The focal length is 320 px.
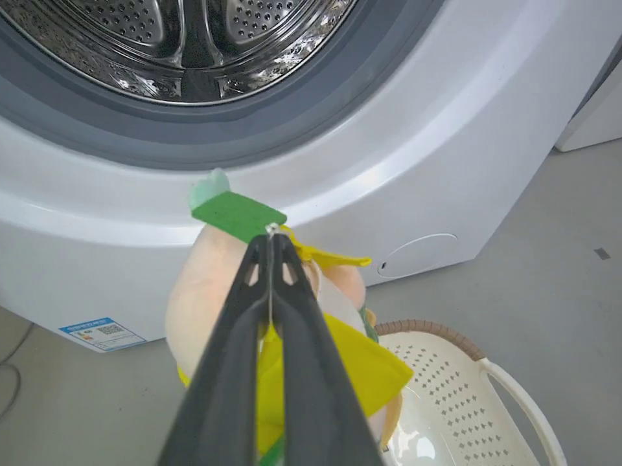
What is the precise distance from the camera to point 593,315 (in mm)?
496

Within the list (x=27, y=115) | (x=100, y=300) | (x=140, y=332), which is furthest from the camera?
(x=140, y=332)

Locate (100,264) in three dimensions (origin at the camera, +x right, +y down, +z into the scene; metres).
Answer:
(-0.211, 0.032, 0.296)

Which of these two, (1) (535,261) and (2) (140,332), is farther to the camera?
(1) (535,261)

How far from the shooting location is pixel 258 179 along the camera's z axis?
292 mm

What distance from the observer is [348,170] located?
1.022 feet

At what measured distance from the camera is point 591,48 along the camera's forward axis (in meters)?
0.25

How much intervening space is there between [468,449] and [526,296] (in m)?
0.26

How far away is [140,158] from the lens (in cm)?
23.7

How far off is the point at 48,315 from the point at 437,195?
46.8cm

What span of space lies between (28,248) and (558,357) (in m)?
0.65

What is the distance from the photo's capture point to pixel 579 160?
67.4 cm

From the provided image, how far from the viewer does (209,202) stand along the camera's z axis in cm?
12.0

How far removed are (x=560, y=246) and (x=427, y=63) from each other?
485 millimetres

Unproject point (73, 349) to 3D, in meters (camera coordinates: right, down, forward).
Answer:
(-0.407, 0.201, 0.500)

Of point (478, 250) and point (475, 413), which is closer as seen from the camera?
point (475, 413)

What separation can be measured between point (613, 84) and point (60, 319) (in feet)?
2.97

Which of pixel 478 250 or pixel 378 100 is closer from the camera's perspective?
pixel 378 100

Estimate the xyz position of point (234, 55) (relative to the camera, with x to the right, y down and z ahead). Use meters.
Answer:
(-0.140, -0.326, 0.558)

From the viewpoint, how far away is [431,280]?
54.1 cm

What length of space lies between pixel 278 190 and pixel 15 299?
0.31 metres

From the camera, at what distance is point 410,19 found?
8.34 inches

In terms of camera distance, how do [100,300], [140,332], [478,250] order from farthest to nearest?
[478,250], [140,332], [100,300]
